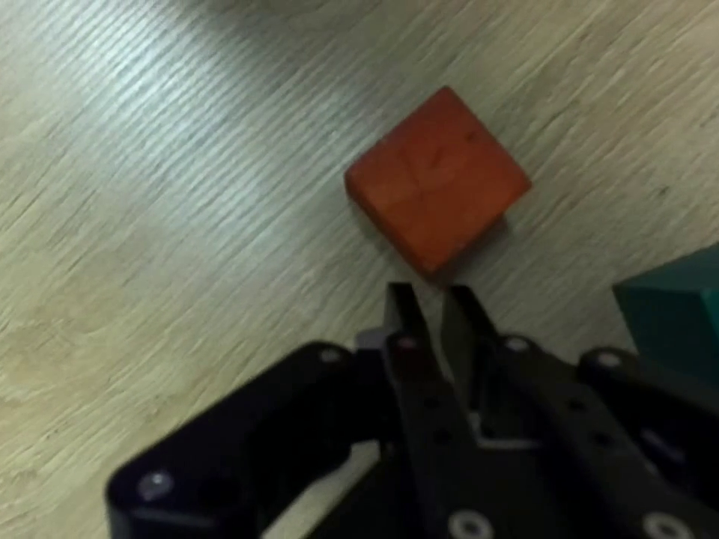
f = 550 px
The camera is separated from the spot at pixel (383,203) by 15.8cm.
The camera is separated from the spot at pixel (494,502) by 8.3cm.
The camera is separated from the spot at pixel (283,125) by 19.5cm.
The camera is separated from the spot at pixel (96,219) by 19.3cm.
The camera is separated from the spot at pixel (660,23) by 20.0cm.
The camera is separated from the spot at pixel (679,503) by 7.7cm.
